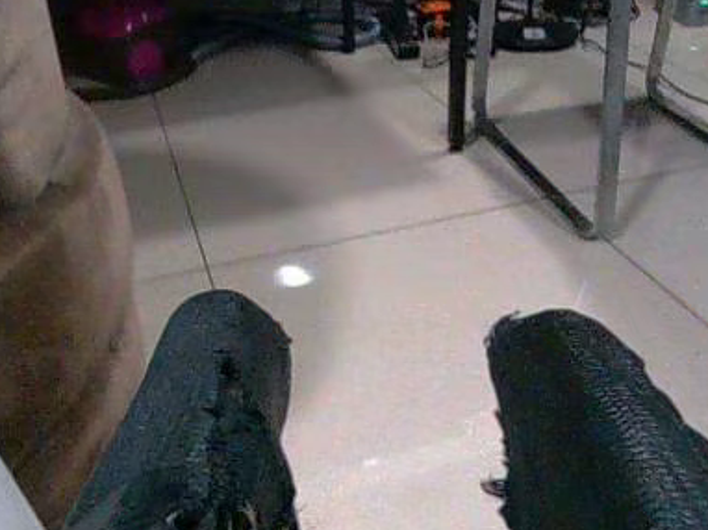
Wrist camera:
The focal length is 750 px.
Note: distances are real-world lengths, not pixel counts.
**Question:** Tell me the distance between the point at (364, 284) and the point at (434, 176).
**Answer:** Approx. 0.307m

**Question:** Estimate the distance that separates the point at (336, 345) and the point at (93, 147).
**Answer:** Approx. 0.388m

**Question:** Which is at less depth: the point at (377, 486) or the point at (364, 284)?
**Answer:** The point at (377, 486)

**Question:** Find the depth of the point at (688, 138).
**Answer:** Approx. 1.290m

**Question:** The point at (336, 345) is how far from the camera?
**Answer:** Approx. 0.916m

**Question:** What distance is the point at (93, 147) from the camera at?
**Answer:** Approx. 0.660m

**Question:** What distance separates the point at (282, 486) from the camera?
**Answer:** Approx. 0.075m

